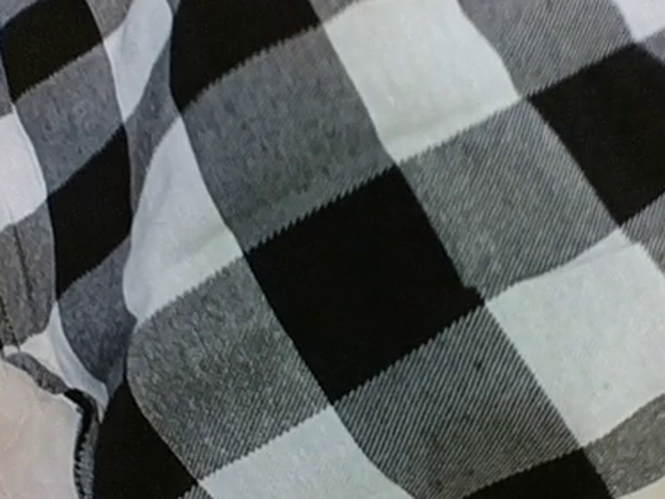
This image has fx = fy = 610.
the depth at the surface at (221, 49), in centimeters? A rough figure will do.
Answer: 14 cm
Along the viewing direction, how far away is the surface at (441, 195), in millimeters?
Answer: 134 mm
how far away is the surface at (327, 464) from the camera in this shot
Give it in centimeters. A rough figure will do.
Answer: 13 cm
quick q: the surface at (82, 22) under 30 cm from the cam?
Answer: Yep
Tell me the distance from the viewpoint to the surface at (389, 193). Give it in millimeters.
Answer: 135 mm
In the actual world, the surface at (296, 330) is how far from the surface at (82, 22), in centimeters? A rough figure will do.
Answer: 15 cm
